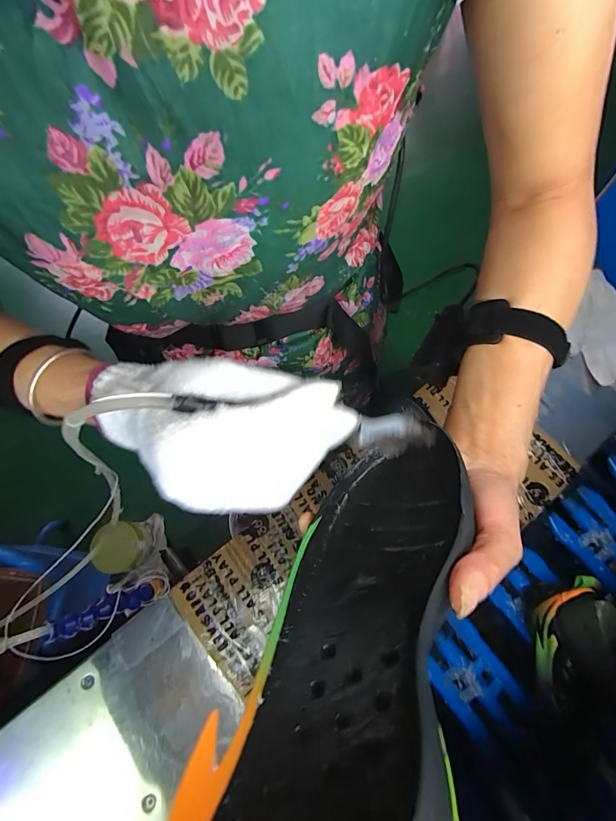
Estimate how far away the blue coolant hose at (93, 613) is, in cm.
45.0
